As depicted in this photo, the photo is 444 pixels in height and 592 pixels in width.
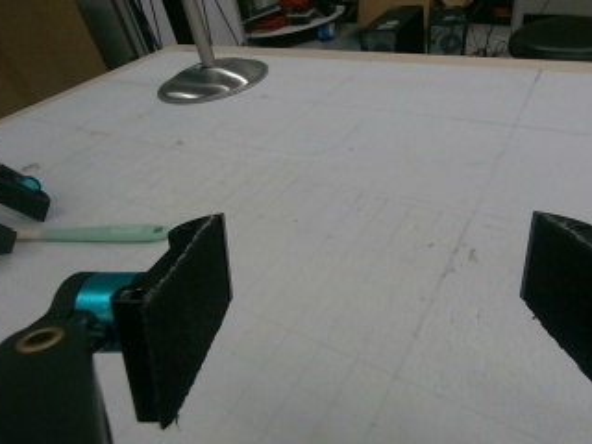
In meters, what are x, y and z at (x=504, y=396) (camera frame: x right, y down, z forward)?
(0.088, 0.074, 0.162)

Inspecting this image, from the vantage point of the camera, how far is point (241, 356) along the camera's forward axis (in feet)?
0.675

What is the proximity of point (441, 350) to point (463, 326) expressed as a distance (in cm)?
1.8

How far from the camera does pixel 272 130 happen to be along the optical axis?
40.0 centimetres

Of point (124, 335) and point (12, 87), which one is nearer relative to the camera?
point (124, 335)

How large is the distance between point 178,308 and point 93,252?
0.253 meters

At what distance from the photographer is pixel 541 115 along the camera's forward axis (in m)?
0.330

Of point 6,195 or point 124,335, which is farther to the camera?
point 6,195

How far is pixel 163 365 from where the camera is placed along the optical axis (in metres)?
0.070

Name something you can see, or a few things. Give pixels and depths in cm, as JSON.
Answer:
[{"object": "spoon", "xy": [97, 234], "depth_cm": 30.9}]

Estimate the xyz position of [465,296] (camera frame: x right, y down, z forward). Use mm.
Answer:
(89, 40, 204)

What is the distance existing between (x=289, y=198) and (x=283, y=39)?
315.3 cm

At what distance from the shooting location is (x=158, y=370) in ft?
0.226

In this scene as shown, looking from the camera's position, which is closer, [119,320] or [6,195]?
[119,320]

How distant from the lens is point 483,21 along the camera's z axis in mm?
2430

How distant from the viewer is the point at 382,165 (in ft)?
1.034

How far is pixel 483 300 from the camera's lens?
7.87 inches

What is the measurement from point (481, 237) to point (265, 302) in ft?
0.441
